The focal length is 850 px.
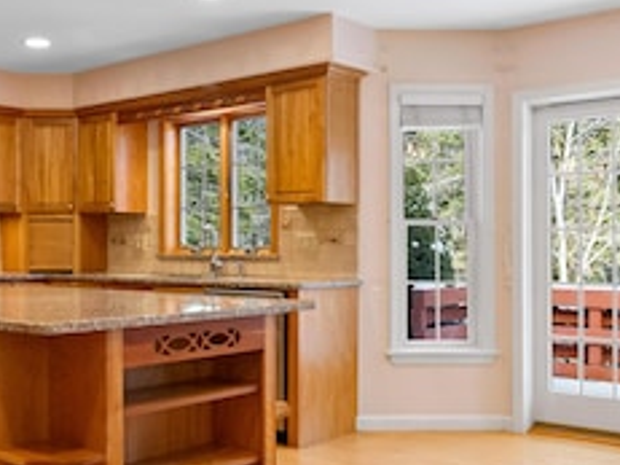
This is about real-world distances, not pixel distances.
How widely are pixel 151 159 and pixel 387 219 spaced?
6.60ft

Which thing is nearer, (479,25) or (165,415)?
(165,415)

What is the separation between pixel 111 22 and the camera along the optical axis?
5.14 m

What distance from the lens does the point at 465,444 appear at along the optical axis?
5000mm

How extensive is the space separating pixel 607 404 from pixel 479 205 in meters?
1.41

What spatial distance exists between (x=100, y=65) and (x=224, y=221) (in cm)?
154

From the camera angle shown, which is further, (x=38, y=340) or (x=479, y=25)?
(x=479, y=25)

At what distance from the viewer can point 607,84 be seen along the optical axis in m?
5.22

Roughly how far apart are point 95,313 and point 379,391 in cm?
307

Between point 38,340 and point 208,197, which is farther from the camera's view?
point 208,197

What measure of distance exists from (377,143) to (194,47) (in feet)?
4.68

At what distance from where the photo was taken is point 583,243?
5413 mm

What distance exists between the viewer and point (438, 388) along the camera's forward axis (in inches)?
214

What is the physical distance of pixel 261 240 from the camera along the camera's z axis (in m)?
5.88

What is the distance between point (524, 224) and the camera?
5.45 metres

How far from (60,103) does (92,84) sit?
321mm

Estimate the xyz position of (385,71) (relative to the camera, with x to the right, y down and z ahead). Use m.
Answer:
(0.44, -1.00, 5.50)

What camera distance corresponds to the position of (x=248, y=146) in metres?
5.96

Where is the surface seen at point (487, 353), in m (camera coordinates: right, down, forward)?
(1.07, 0.76, 5.44)

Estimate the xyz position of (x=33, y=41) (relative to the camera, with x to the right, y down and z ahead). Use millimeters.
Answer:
(-1833, -1254, 5514)

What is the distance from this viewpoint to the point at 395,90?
5.48 metres
